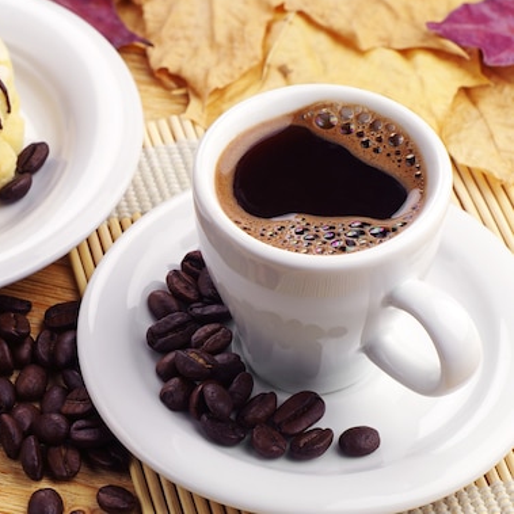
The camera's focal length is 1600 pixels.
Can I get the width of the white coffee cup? 6.0 cm.
